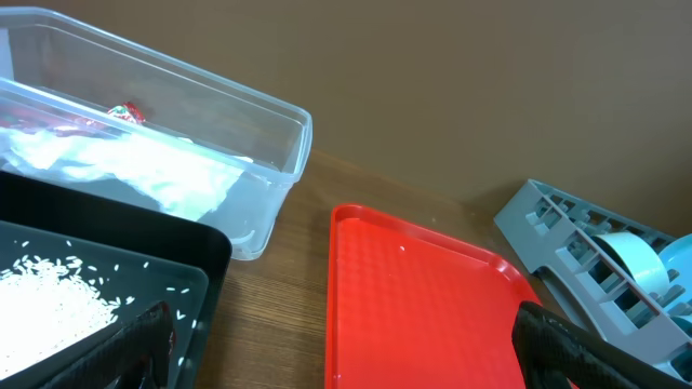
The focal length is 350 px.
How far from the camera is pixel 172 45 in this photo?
20.85 inches

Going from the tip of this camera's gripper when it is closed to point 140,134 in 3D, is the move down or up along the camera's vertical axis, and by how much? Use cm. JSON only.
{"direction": "up", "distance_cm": 8.1}

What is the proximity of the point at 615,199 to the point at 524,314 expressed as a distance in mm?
787

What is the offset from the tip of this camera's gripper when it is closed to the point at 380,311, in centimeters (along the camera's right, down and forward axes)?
(3.4, 8.2, 25.3)

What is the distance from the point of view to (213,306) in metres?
0.25

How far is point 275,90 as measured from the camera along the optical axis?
1.863 ft

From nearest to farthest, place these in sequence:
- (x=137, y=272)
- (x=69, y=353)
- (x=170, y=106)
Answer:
1. (x=69, y=353)
2. (x=137, y=272)
3. (x=170, y=106)

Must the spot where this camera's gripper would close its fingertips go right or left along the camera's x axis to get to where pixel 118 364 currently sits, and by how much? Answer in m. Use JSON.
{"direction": "left", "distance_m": 0.047}

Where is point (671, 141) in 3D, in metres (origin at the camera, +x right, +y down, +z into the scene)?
(0.595, -0.100, 0.635)

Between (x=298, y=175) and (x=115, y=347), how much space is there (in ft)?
0.73

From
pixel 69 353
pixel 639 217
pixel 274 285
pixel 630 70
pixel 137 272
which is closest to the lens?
pixel 69 353

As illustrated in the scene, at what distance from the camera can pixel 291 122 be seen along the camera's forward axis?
0.44m

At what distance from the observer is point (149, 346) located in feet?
0.28

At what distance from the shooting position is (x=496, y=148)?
2.078 ft

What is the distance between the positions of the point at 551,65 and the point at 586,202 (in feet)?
0.96

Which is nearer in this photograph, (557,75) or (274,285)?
(274,285)

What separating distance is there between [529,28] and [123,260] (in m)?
0.60

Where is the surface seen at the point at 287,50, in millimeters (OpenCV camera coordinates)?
(-92, -223, 537)

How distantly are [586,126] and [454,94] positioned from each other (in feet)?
0.83

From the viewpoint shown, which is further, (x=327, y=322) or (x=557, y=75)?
(x=557, y=75)

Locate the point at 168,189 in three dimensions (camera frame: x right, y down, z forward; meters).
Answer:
(-0.156, -0.005, 0.306)

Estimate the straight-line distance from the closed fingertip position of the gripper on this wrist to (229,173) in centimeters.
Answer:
22.1

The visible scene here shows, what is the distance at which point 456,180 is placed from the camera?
66.6cm

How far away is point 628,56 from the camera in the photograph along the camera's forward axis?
553mm

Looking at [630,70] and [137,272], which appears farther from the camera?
[630,70]

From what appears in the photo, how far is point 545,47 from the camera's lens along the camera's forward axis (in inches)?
21.37

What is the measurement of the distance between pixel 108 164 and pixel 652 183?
2.925 ft
